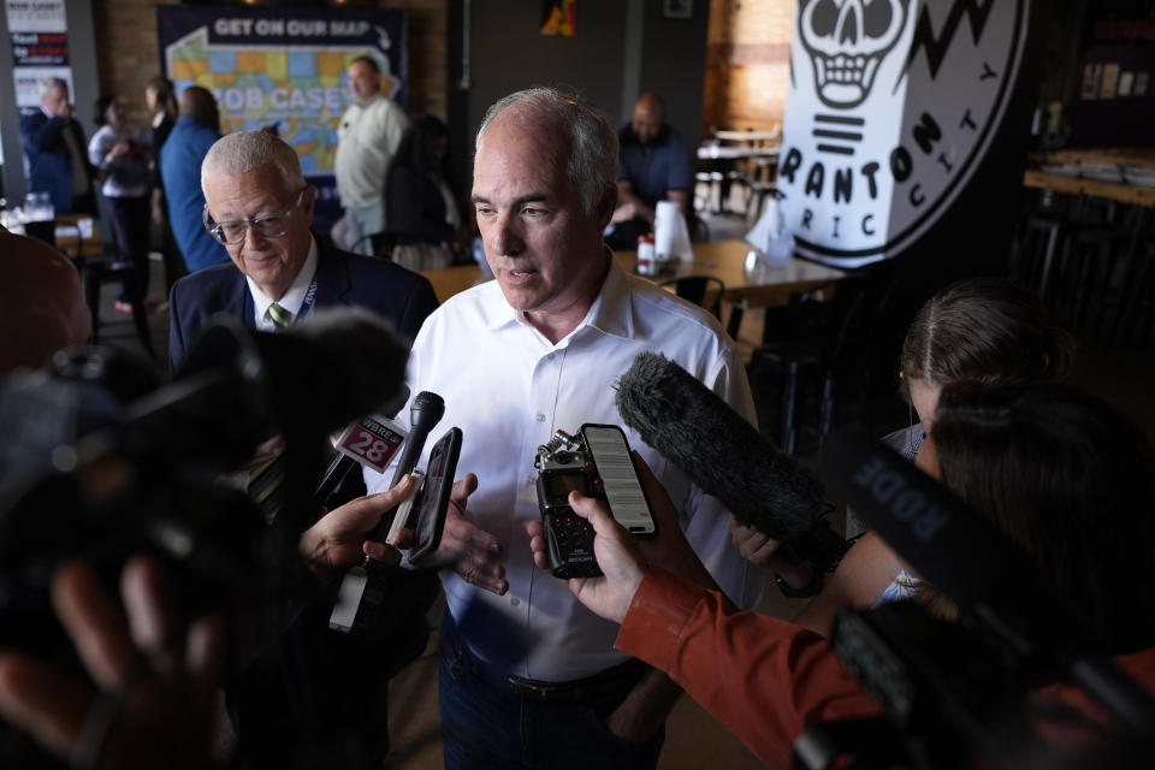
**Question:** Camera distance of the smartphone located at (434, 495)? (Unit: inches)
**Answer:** around 48 in

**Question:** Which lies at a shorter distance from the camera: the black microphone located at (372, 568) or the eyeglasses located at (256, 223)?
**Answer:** the black microphone

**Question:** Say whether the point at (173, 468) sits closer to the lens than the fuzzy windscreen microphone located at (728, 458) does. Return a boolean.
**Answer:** true

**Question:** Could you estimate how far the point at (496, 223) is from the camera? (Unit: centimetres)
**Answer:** around 140 cm

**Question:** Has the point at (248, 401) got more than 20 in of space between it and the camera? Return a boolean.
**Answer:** true

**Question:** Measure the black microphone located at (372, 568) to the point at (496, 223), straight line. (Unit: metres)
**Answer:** around 0.41 m

